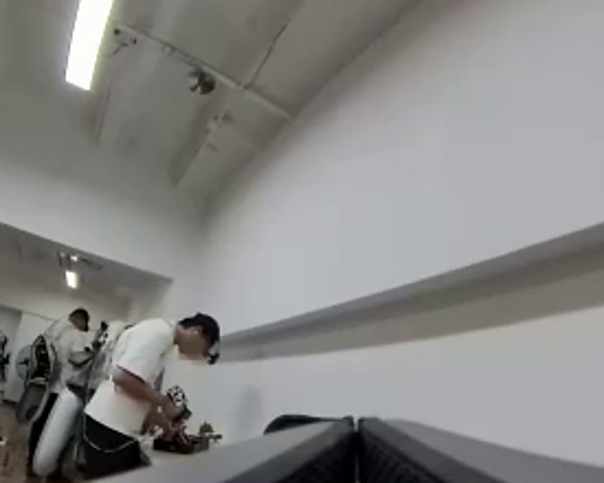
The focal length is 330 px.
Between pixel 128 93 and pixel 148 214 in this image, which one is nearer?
pixel 128 93

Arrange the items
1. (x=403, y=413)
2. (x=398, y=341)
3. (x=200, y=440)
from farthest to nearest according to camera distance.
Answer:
1. (x=200, y=440)
2. (x=398, y=341)
3. (x=403, y=413)

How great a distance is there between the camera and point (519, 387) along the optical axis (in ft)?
2.40

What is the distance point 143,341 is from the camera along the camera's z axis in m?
1.36

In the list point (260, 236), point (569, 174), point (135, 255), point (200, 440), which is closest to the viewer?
point (569, 174)

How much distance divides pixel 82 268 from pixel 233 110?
13.027 ft

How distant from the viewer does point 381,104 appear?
152.4 centimetres

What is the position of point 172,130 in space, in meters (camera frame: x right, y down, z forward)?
(-1.234, -1.051, 3.005)

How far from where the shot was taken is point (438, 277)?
37.58 inches

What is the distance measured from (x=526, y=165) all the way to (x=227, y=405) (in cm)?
221.4

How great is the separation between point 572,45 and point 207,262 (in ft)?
9.55

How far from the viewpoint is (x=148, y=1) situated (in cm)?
188.1

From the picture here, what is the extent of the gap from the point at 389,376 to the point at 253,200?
1.74m

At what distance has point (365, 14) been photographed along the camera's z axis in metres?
1.72

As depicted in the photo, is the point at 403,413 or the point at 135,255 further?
the point at 135,255

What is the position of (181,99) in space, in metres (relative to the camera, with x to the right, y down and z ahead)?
(-1.028, -1.192, 2.640)

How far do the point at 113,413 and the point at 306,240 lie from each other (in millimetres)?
1205

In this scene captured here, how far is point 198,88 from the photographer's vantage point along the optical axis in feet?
6.68

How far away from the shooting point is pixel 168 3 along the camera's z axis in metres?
1.90

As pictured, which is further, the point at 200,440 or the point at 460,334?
the point at 200,440

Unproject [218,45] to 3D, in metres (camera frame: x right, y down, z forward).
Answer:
(-0.615, -1.398, 2.171)

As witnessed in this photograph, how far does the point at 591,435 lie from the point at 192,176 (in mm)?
3544

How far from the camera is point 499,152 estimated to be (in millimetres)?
884
